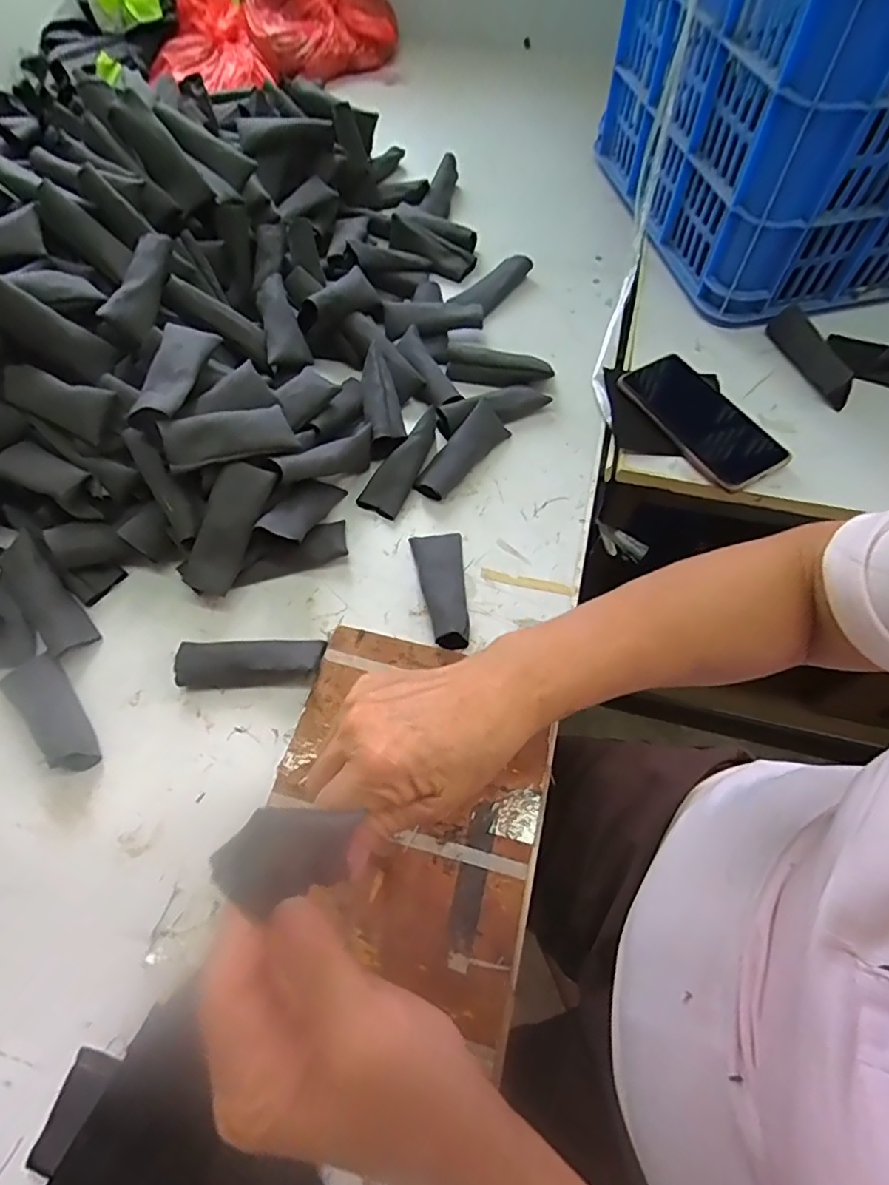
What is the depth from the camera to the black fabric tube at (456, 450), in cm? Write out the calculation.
Edges: (418, 491), (498, 416)
Actual size across the view ≈ 9.9 cm
Size in the image = √((498 − 418)² + (491 − 416)²) = 110 px
Focal length ≈ 580 px
Depth = focal length × actual size ÷ size in the image = 580 × 9.9 ÷ 110 = 52.2 cm
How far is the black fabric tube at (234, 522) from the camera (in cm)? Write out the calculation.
Edges: (252, 465), (200, 594)
Actual size across the view ≈ 11.1 cm
Size in the image = √((252 − 200)² + (594 − 465)²) = 139 px
Depth = focal length × actual size ÷ size in the image = 580 × 11.1 ÷ 139 = 46.3 cm
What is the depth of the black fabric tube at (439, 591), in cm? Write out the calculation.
Edges: (435, 535), (446, 649)
Actual size across the view ≈ 9.2 cm
Size in the image = √((446 − 435)² + (649 − 535)²) = 115 px
Depth = focal length × actual size ÷ size in the image = 580 × 9.2 ÷ 115 = 46.4 cm
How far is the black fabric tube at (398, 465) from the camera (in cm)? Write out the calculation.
Edges: (435, 408), (369, 510)
Actual size across the view ≈ 10.8 cm
Size in the image = √((435 − 369)² + (510 − 408)²) = 121 px
Depth = focal length × actual size ÷ size in the image = 580 × 10.8 ÷ 121 = 51.8 cm
